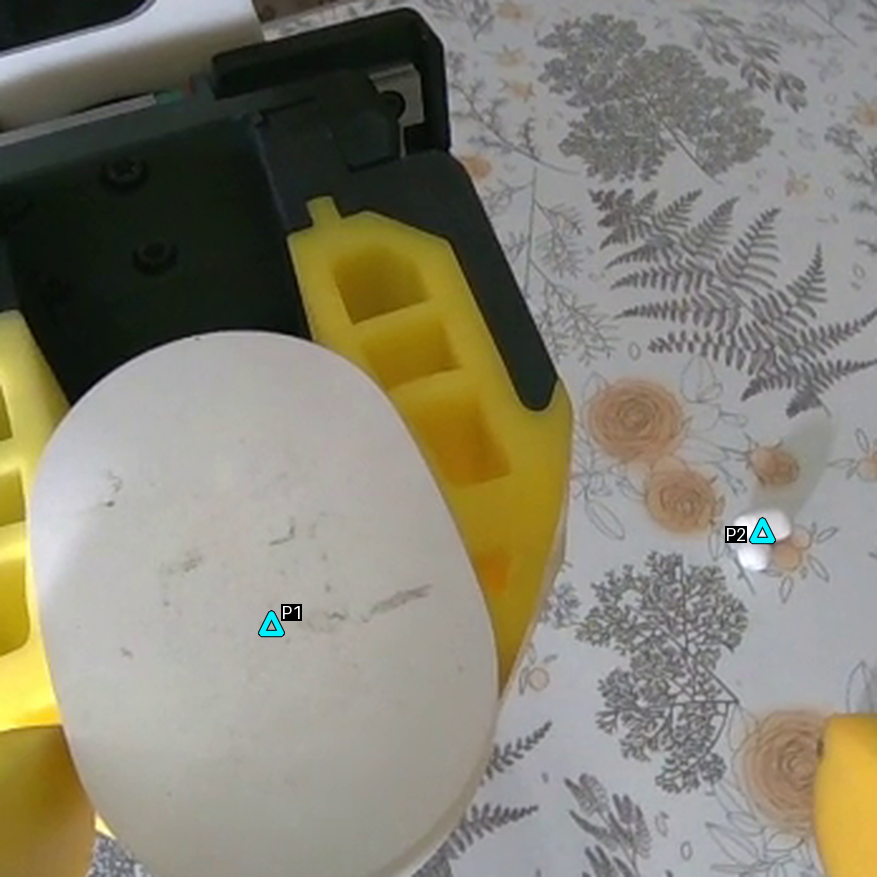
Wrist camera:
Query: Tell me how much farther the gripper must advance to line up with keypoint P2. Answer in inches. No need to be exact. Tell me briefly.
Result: To be level with keypoint P2, the gripper must still advance 9 inches.
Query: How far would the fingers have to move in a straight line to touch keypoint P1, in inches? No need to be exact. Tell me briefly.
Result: Keypoint P1 sits 1 inch from the gripper's fingertips.
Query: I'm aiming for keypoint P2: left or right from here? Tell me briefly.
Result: From the hand's current position, keypoint P2 is to the right.
